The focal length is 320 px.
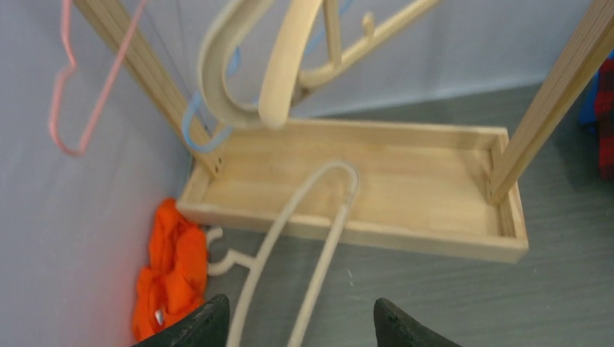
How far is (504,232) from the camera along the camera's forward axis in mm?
452

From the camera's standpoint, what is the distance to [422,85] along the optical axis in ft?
1.91

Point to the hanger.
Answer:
(263,249)

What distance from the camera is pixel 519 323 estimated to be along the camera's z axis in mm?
419

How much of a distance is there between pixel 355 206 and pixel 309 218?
84mm

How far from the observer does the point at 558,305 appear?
1.380ft

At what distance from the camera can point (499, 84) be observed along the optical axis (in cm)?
56.6

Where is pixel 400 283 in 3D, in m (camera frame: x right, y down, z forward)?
(0.135, 0.159, 0.460)

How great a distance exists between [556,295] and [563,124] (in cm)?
27.5

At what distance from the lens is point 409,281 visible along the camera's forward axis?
45.9 cm

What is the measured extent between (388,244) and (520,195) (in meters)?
0.22

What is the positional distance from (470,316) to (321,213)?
0.828 feet

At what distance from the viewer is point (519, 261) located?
44.9 centimetres

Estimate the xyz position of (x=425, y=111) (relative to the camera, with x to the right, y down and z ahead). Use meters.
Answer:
(0.207, -0.109, 0.562)

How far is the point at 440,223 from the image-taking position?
48.4 cm

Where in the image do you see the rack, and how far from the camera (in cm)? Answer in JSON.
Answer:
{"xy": [406, 189], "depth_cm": 51.3}
